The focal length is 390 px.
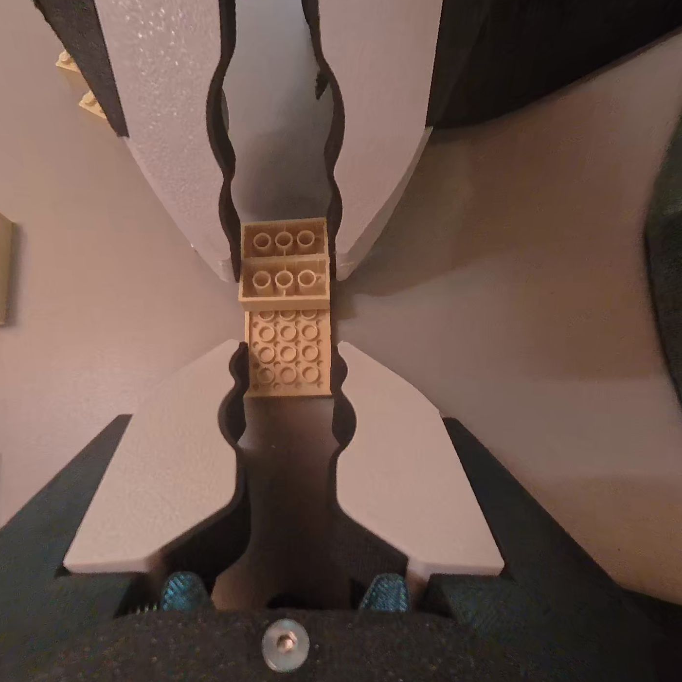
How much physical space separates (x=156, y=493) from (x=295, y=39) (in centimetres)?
21.2

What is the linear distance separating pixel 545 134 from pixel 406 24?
0.113 metres

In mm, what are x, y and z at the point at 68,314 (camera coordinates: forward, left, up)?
(149, 113, 11)

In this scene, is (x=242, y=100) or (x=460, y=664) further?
(x=242, y=100)

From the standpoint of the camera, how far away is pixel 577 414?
14.7 centimetres

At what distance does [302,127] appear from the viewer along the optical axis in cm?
18.1

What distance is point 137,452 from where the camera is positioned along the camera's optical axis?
0.075m

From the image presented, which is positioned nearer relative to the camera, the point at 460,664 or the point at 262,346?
the point at 460,664

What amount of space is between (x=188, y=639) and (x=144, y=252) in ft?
0.498

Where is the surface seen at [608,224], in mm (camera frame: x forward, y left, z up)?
(170, -100, 43)

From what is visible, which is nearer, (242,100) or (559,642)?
(559,642)

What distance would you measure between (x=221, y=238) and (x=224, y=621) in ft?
0.341

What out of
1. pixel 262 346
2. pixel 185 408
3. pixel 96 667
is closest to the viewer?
pixel 96 667

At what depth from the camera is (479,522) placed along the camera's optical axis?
2.77 inches

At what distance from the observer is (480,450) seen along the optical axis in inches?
3.44

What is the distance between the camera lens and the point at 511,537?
6.9 cm

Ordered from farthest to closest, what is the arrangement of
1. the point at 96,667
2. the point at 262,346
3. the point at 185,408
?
the point at 262,346
the point at 185,408
the point at 96,667

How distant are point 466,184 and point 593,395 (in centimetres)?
9.4

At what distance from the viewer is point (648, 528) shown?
0.445 ft

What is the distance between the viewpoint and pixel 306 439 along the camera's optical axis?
13.9 cm

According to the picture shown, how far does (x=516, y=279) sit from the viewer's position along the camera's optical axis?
0.532 ft

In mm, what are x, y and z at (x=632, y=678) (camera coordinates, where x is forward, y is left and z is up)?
(52, -37, -44)
